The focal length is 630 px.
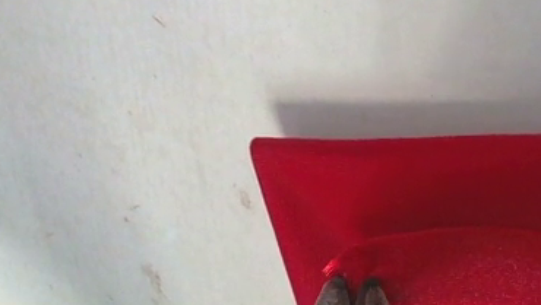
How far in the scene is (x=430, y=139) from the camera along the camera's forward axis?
135 mm

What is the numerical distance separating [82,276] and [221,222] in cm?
10.3

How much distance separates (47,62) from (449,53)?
144 millimetres

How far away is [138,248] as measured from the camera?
0.23 metres

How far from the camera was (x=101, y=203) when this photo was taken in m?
0.24

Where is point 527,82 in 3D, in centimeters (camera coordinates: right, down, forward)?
(5.0, -1.4, 11.8)

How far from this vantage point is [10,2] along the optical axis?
0.22 metres

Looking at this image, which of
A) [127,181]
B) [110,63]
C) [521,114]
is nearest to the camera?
[521,114]

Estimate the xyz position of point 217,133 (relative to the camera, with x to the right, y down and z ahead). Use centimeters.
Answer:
(-1.4, -0.5, 18.2)

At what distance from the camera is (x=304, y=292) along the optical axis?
174 millimetres

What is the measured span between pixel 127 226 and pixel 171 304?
0.03m

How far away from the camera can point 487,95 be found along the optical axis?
0.408 feet

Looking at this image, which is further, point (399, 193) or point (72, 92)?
point (72, 92)

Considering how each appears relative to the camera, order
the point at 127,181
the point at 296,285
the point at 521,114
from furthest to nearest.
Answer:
1. the point at 127,181
2. the point at 296,285
3. the point at 521,114

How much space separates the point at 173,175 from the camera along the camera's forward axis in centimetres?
20.3

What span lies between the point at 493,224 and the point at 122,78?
0.12m

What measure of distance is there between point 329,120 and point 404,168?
24mm

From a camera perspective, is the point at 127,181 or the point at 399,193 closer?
the point at 399,193

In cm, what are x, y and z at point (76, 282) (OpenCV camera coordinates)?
(-8.2, 5.6, 28.0)

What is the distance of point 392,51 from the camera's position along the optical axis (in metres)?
0.14

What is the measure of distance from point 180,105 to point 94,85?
0.04 metres

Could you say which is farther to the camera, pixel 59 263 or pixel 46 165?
pixel 59 263

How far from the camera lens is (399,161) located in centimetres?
13.8
